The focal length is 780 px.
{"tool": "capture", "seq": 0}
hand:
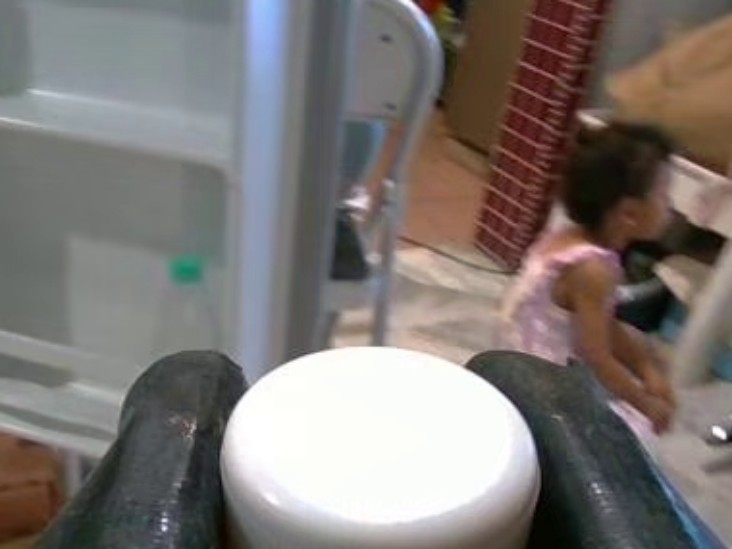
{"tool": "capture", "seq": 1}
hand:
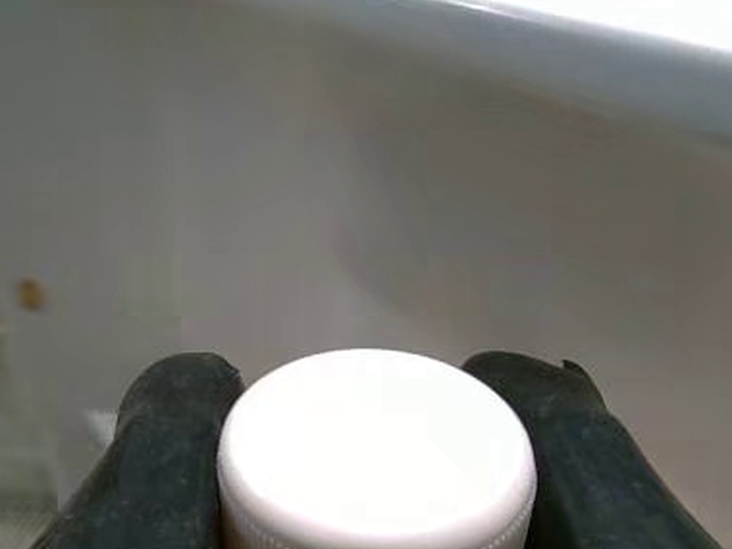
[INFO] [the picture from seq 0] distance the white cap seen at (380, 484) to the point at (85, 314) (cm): 79.6
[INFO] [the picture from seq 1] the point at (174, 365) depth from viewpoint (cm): 8.4
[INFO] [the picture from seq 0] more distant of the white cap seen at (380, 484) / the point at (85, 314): point at (85, 314)
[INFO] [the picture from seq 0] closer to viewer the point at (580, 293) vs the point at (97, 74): point at (97, 74)
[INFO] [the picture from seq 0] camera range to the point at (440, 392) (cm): 7.8
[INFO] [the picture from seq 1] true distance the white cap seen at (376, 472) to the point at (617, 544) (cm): 2.0
